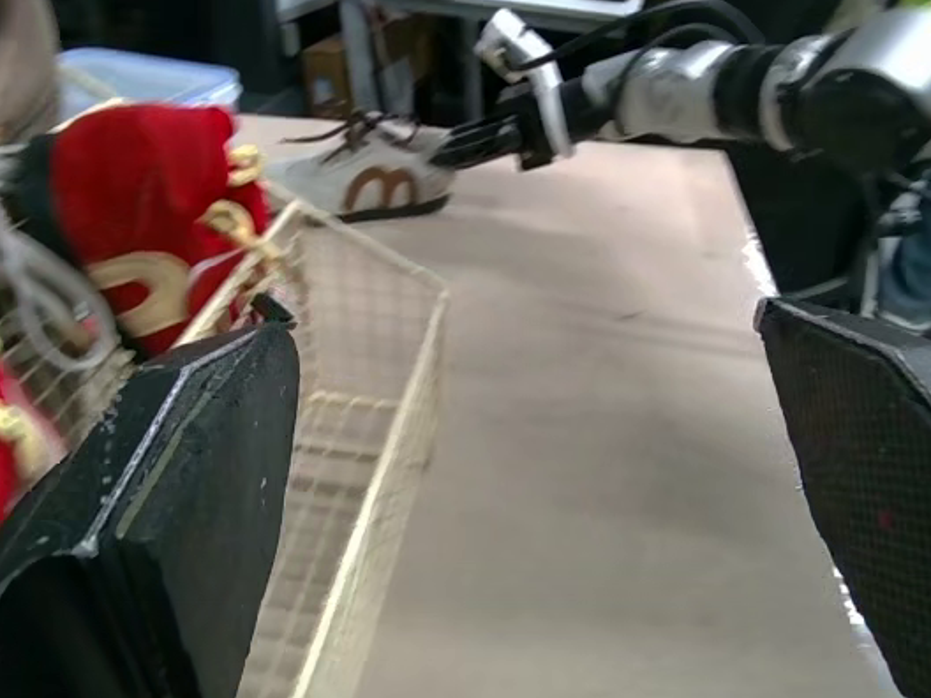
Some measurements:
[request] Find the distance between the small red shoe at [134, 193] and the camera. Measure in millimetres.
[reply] 221 millimetres.
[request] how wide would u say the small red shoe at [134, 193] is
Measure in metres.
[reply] 0.069 metres.
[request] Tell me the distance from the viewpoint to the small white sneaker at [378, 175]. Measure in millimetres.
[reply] 548 millimetres.
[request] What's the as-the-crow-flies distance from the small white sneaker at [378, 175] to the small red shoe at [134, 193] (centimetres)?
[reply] 33.4 centimetres.
